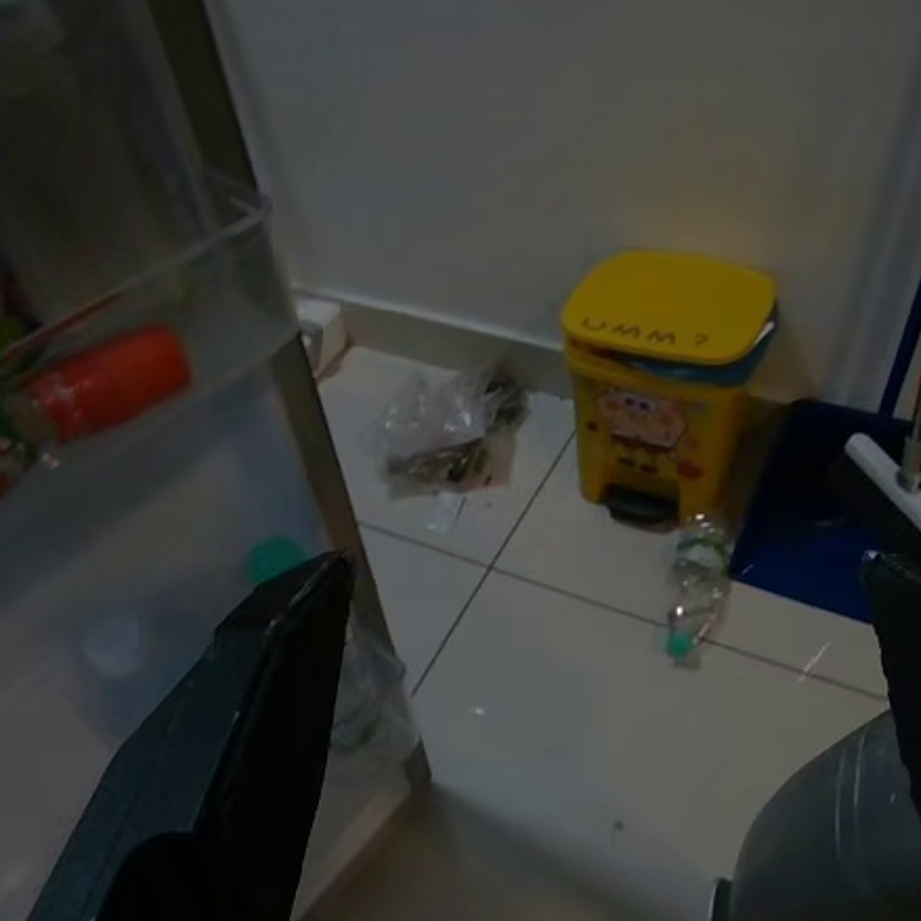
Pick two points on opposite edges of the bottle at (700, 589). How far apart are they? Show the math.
Actual span ≈ 6.3 cm
Edge pixels: (676, 588), (726, 592)
Apparent span = sqrt((726 - 676)^2 + (592 - 588)^2) = 50 px
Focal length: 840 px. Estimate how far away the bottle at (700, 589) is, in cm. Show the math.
Depth = focal length * actual span / apparent span = 840 * 6.3 / 50 = 105.8 cm
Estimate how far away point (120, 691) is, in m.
0.420
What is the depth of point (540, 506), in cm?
116.0
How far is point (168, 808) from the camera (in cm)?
6.5
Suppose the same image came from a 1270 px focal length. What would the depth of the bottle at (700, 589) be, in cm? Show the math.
Depth = focal length * actual span / apparent span = 1270 * 6.3 / 50 = 160.0 cm
